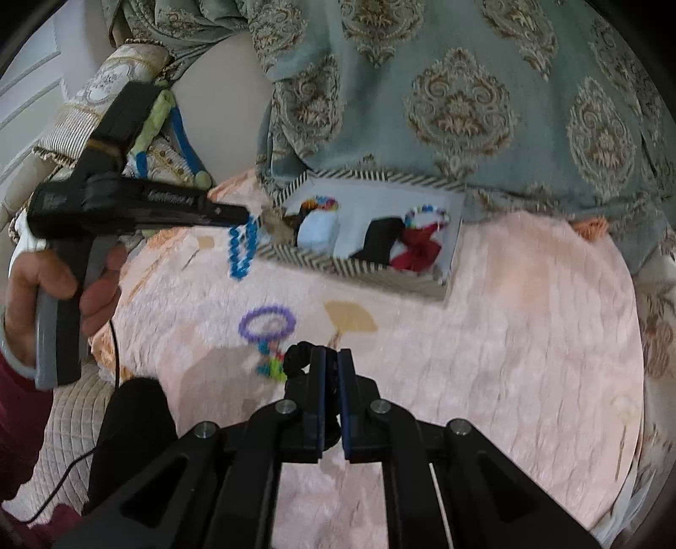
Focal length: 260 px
How far from the camera would you say point (x=224, y=402) is? I need it in millimetres. 249
Quick one: depth of point (x=332, y=282)? I need it in millimetres. 342
What's the depth of point (x=380, y=221) in this frame? I need it in millimetres. 360
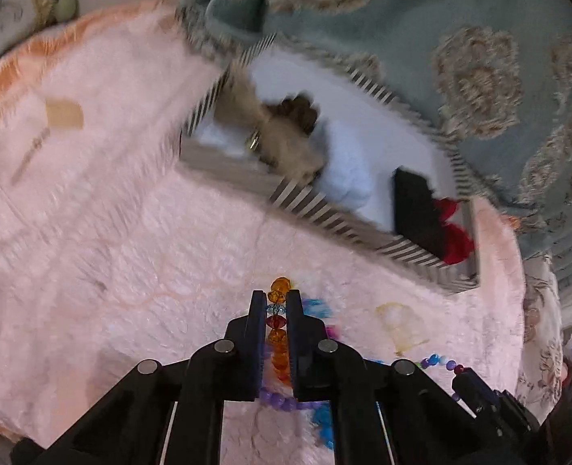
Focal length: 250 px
How far from the camera would you say point (x=181, y=306) is? I need it in millimetres. 130
Quick one: depth of point (x=373, y=406)? I need it in millimetres. 52
What's the depth of point (x=374, y=284) in this frame? I need it in millimetres. 196
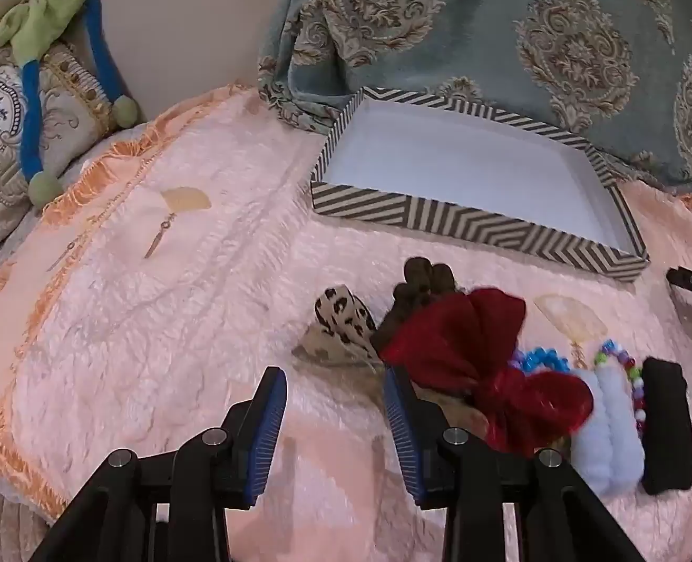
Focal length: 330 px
How far from the camera would you say point (x=305, y=520) is? I need it in millimetres. 130
Quick one: depth of point (x=65, y=323)? I need it in millimetres. 194
What's the depth of point (x=549, y=365) in this frame? I need it in millimetres. 179
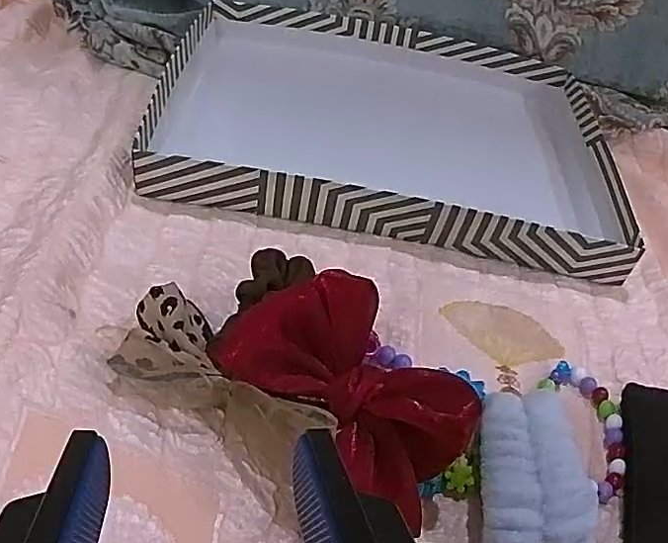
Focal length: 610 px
How far from the camera would you say point (x=78, y=158) is? I need it in millimetres. 374
Quick one: depth of point (x=614, y=148)? I need it in millimetres. 507
What's the depth of point (x=176, y=368) in this frame? I need it in millimetres. 252
